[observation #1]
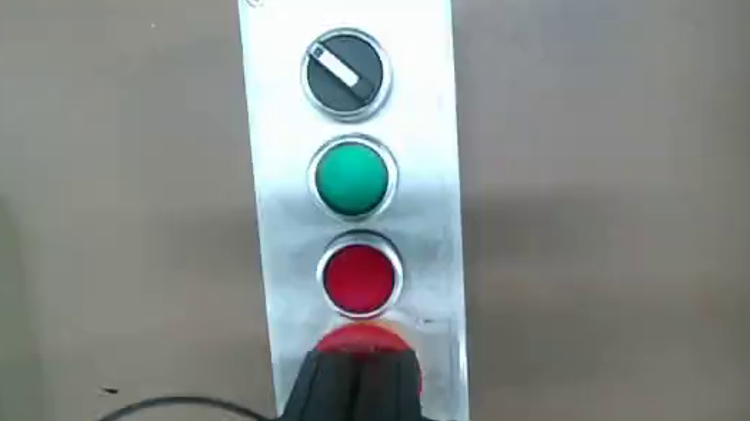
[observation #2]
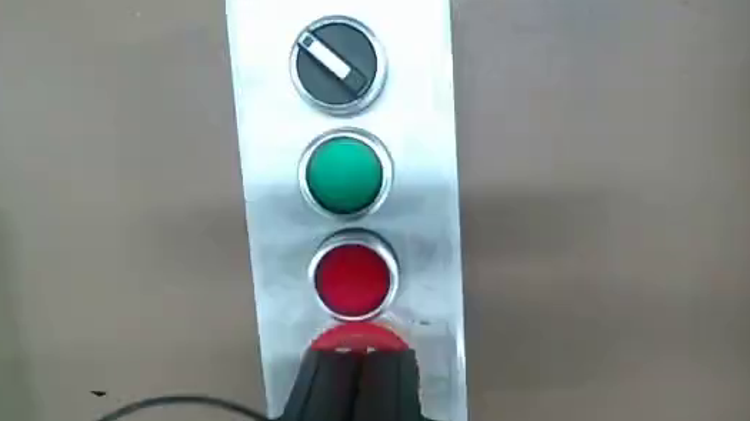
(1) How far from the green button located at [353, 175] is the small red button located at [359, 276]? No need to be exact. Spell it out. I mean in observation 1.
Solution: Three centimetres
